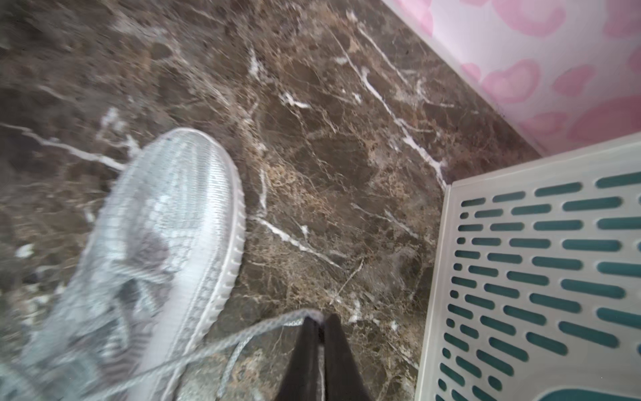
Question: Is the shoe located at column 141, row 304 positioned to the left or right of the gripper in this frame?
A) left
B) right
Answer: A)

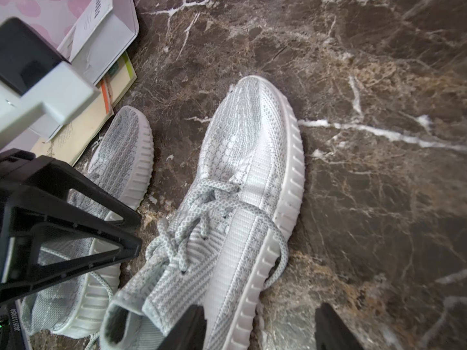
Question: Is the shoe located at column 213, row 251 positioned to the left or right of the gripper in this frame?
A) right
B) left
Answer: B)

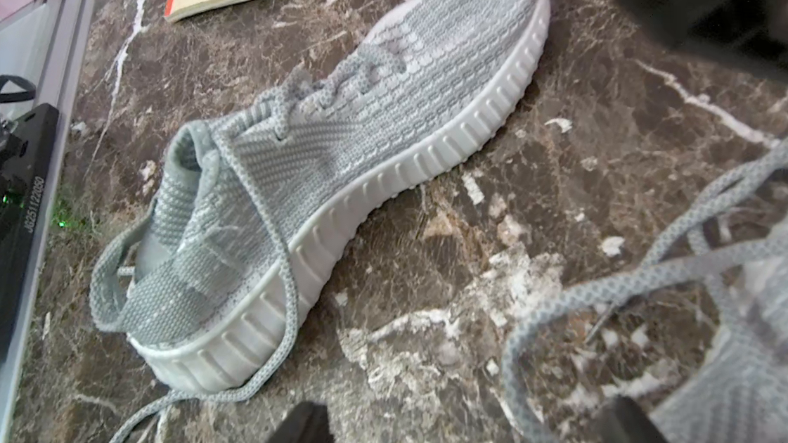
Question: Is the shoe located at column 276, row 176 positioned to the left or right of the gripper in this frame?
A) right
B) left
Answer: B)

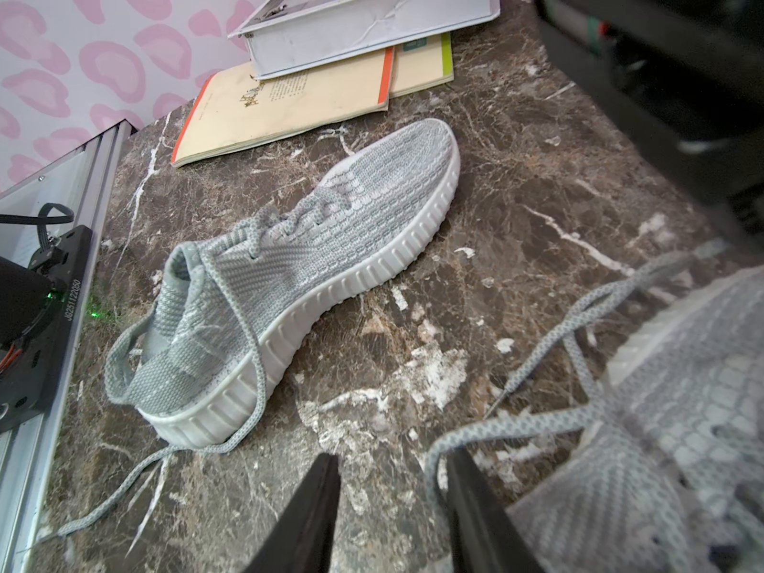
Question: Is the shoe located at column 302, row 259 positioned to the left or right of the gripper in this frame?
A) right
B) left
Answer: B)

